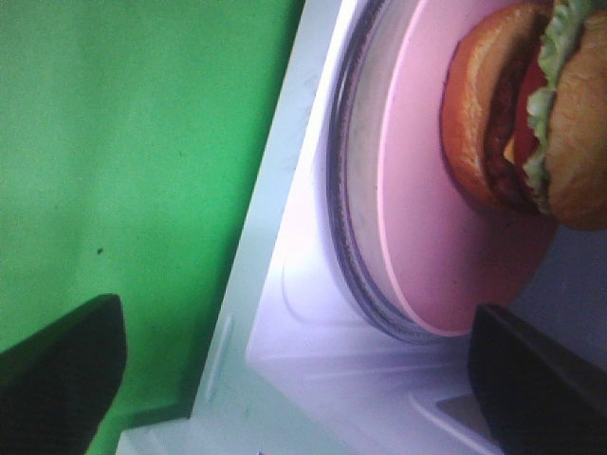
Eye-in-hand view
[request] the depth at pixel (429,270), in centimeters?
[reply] 25.4 cm
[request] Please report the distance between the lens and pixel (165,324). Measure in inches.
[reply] 8.7 in
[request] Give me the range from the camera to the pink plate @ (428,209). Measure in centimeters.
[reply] 25.1 cm
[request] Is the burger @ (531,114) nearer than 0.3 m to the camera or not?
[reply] yes
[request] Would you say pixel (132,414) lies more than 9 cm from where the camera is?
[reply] yes
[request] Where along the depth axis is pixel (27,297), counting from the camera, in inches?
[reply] 7.1 in
